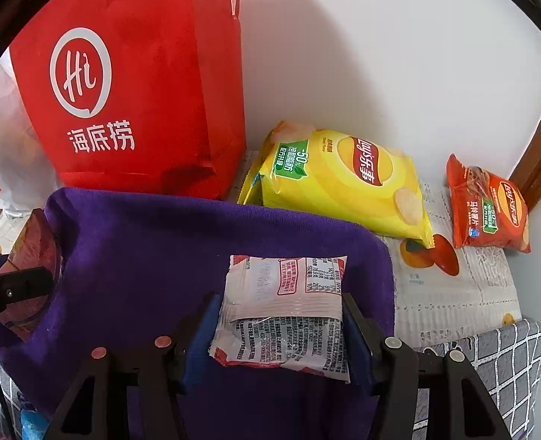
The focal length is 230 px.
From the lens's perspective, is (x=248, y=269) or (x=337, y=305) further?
(x=248, y=269)

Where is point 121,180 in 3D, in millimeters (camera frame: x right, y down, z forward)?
(-143, -40, 185)

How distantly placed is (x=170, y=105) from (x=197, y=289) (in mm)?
131

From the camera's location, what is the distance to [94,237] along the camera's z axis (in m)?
0.18

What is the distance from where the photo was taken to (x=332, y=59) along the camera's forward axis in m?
0.20

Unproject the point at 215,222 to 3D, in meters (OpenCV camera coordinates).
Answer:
(-0.043, 0.001, 0.175)

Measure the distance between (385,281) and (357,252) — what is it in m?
0.03

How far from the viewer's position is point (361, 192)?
0.19 meters

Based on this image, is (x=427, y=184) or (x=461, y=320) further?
(x=427, y=184)

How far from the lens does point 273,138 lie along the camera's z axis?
0.22 m

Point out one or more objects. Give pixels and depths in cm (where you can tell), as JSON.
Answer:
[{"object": "small red-orange chip bag", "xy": [488, 208]}, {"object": "white packet", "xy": [286, 316], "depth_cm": 9.4}, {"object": "purple cloth", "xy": [144, 245], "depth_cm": 18.1}]

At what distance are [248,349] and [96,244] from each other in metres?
0.19

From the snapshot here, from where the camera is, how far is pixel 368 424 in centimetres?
7.8

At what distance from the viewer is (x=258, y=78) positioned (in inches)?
8.94

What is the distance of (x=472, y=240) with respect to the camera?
19.3 centimetres

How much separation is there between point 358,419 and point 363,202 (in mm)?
163

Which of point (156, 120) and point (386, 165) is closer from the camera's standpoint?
point (156, 120)

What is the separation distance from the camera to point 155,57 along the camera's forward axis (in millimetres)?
100
